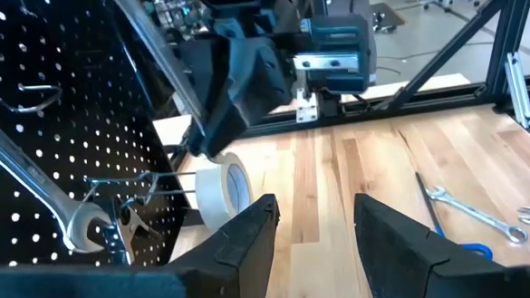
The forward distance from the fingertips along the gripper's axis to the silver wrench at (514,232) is 235 mm.
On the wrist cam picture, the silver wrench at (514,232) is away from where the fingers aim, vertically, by 173 mm down.
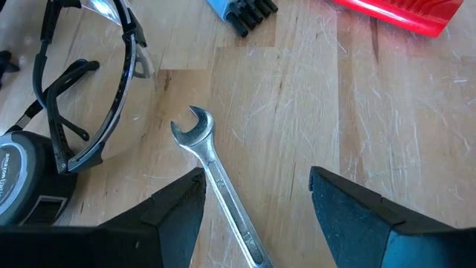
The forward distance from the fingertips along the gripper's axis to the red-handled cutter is 69 mm.
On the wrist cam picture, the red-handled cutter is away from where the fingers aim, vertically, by 75 mm up.
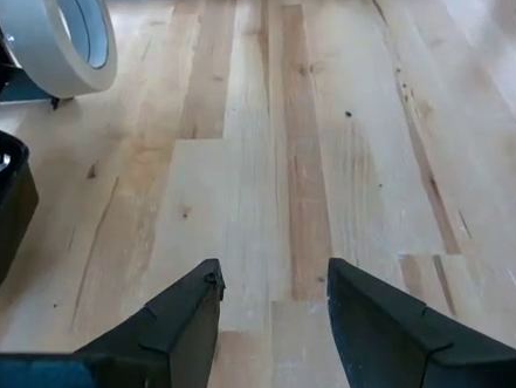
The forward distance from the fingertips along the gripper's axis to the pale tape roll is 212 mm.
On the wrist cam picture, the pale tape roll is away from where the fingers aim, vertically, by 62 mm up.
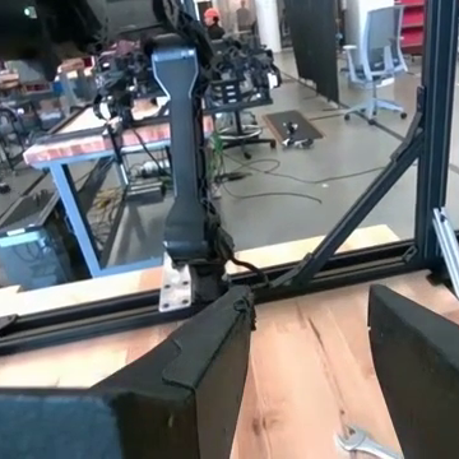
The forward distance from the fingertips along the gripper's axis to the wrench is 235 mm.
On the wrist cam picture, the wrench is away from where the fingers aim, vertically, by 295 mm down.
